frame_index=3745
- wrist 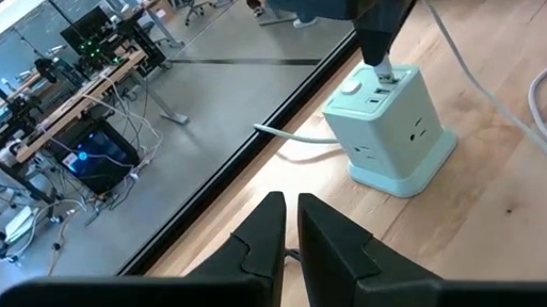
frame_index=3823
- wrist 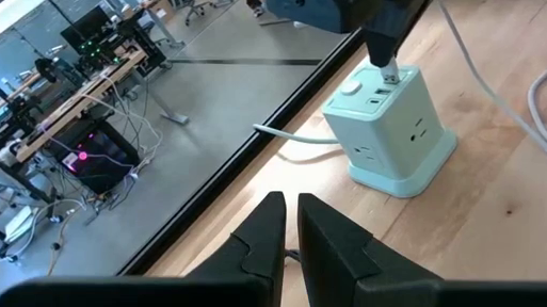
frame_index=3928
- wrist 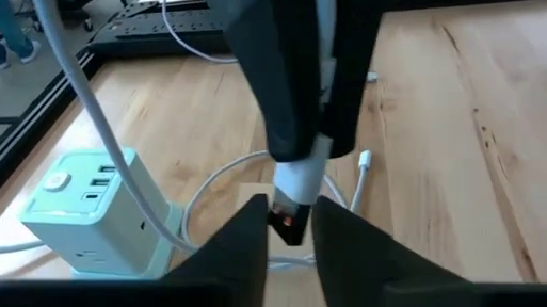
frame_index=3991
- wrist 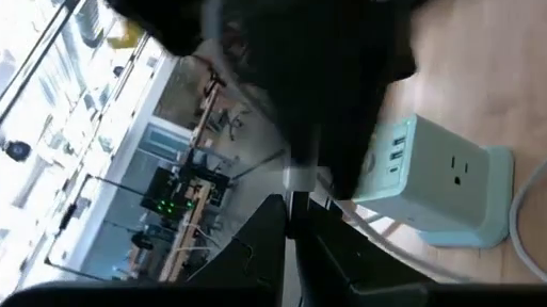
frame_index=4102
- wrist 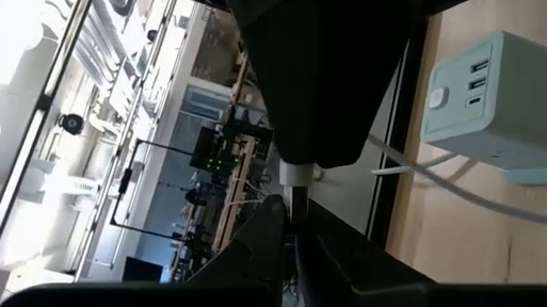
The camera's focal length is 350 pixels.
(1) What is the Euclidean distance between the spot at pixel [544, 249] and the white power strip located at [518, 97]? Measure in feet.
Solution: 0.4 ft.
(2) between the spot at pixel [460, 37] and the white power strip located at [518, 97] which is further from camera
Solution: The spot at pixel [460, 37].
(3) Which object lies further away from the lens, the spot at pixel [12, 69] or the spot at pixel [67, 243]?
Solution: The spot at pixel [67, 243].
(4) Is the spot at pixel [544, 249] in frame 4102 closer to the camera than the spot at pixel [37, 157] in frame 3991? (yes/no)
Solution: Yes.
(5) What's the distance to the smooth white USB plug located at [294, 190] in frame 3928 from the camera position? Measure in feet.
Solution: 0.3 ft.
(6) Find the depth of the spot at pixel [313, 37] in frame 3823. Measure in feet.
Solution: 9.9 ft.
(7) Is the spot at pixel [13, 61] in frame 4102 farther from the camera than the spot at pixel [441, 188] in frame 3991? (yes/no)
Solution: Yes.
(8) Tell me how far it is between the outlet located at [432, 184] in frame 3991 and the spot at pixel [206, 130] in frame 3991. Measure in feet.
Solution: 14.2 ft.
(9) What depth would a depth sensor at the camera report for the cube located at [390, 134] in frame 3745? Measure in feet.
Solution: 0.9 ft.
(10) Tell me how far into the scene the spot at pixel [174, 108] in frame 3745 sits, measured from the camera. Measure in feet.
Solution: 11.8 ft.
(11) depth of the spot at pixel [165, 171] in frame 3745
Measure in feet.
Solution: 9.0 ft.
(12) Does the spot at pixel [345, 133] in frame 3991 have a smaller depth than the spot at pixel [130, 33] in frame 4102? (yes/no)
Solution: Yes.
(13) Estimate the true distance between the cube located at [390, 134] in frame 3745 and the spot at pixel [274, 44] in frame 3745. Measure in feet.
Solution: 10.8 ft.
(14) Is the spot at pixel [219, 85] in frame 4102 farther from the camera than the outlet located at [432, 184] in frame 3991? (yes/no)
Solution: Yes.
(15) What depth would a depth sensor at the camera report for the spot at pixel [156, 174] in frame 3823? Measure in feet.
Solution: 9.0 ft.
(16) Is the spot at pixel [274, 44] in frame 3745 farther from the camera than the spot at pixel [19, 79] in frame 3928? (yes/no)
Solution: Yes.
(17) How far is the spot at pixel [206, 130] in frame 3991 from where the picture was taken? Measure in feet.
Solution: 14.6 ft.
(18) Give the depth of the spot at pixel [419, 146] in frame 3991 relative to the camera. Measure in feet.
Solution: 0.8 ft.
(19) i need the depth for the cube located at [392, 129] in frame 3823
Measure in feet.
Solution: 0.9 ft.
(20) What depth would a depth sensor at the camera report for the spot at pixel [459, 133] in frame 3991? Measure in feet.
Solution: 1.1 ft.
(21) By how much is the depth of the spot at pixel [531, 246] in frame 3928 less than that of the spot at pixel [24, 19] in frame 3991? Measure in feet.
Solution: 8.9 ft.
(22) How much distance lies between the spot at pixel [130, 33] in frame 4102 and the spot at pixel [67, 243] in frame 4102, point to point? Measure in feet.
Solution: 8.9 ft.
